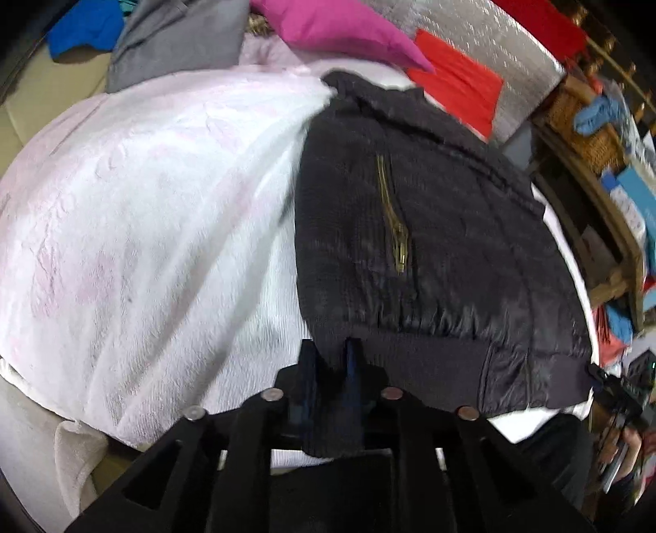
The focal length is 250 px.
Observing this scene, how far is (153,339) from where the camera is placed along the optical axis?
9.9 centimetres

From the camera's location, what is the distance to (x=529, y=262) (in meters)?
0.24

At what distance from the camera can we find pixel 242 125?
0.20m

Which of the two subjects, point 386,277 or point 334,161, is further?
point 334,161

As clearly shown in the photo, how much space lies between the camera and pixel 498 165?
0.994ft

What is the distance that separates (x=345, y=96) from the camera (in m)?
0.27

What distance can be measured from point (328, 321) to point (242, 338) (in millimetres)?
48

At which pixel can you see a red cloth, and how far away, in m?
(458, 85), 0.624 m

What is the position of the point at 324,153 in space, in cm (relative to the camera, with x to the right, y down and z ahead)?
(-0.3, -11.8, 21.3)

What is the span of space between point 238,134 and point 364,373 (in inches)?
8.31

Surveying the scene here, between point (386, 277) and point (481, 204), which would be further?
point (481, 204)

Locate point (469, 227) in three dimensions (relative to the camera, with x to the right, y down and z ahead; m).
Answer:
(0.150, -0.057, 0.234)

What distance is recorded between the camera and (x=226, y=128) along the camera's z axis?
187 mm

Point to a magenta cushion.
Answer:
[340,29]

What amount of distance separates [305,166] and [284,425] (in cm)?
18.3

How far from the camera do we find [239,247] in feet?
0.45

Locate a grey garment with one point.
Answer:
(176,44)

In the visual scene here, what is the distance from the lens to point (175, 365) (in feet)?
0.32

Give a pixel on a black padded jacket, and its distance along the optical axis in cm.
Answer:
(431, 245), 19.6 cm

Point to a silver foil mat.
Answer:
[504, 44]

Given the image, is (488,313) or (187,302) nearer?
(187,302)

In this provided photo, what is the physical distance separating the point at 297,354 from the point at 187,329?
0.181 feet
